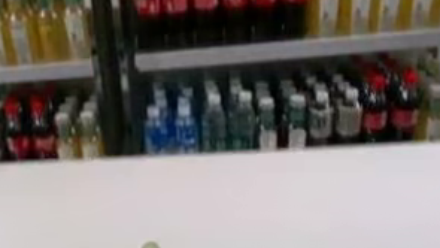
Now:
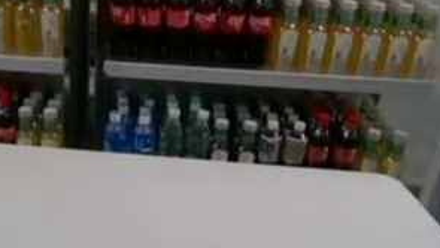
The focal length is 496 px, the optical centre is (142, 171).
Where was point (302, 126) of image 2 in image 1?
[354, 93]
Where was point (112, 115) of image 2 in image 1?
[150, 111]
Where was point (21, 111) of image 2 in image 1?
[58, 119]
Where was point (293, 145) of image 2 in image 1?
[346, 115]
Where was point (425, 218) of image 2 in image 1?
out of view
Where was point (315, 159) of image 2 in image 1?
[373, 126]
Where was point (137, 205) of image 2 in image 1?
[179, 215]
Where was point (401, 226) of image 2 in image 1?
out of view
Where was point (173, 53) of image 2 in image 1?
[205, 36]
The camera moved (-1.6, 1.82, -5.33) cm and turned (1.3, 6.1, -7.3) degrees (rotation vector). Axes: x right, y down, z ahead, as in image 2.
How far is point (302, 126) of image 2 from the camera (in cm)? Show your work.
Match in image 1: (354, 93)
Lens distortion: small
With the camera's turn undone = (354, 93) rotated by (-1.3, -6.1, 7.3) degrees = (301, 130)
Parallax in y = 130 - 126 = 4 px, too small to triangulate
Estimated depth ≈ 137.0 cm
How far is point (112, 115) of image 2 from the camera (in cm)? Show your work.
Match in image 1: (150, 111)
Lens distortion: small
With the camera's turn undone = (150, 111) rotated by (-1.3, -6.1, 7.3) degrees = (104, 120)
Parallax in x = 104 - 112 = -8 px, too small to triangulate
Estimated depth ≈ 138.6 cm
